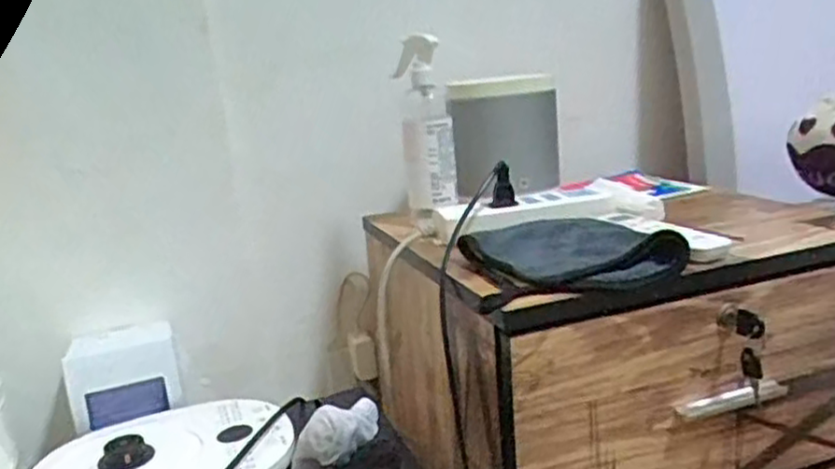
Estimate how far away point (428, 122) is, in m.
0.79
